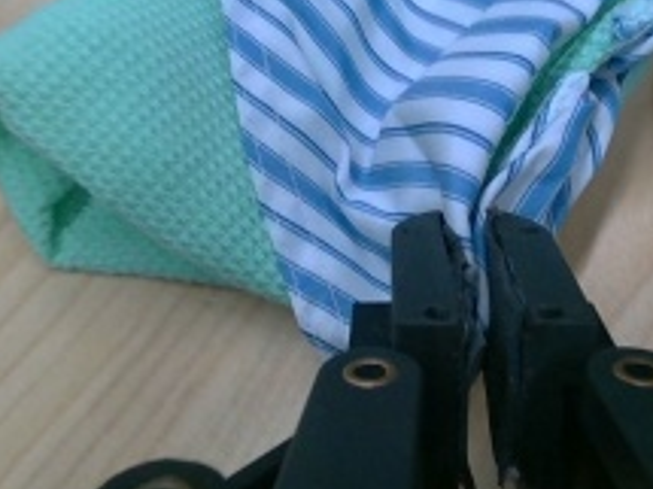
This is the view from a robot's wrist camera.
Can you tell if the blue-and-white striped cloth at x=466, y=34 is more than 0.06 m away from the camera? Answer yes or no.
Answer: yes
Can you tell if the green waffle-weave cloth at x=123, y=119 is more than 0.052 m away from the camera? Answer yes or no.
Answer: yes
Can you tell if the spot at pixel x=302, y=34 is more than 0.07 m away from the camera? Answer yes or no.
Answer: yes
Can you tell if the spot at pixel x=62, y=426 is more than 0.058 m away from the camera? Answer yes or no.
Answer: yes
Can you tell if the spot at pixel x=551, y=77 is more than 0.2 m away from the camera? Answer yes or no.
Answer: no
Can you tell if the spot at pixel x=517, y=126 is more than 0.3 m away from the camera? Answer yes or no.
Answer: no
